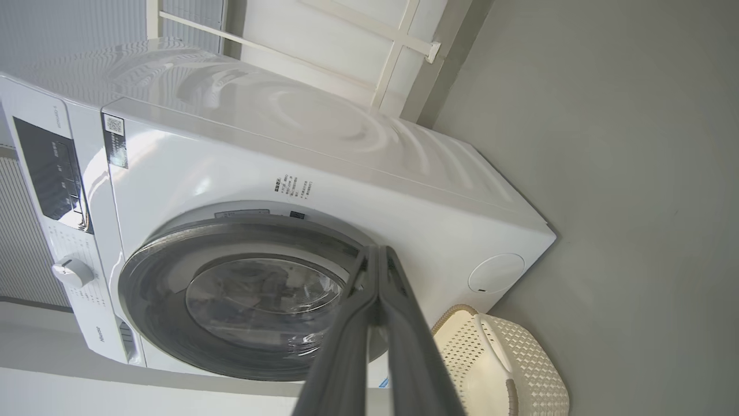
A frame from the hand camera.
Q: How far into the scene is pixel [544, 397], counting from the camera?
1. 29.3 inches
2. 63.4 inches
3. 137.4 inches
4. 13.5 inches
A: 4
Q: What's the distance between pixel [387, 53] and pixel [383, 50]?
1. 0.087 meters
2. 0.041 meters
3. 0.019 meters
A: 3
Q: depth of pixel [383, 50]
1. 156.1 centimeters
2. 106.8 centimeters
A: 2
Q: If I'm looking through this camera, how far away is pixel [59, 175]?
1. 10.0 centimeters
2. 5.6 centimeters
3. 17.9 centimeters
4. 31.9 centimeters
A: 4
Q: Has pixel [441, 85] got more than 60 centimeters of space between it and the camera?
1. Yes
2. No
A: 1
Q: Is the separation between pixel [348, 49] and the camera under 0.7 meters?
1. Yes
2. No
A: 2
